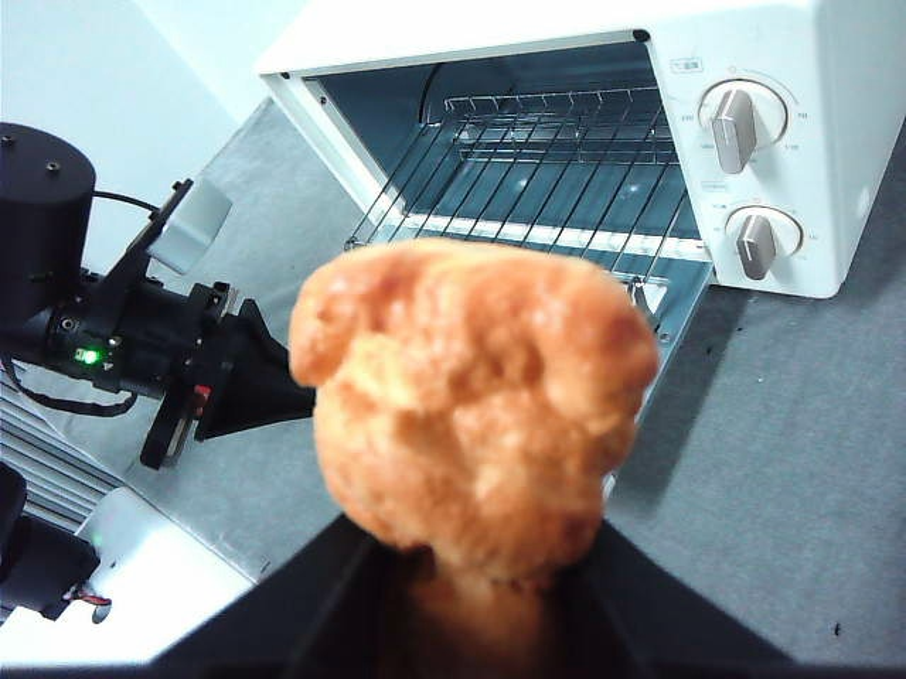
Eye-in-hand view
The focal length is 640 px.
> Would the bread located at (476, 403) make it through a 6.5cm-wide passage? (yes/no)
Yes
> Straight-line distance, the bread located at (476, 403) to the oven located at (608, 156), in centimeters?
47.7cm
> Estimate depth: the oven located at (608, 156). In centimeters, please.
51.6cm
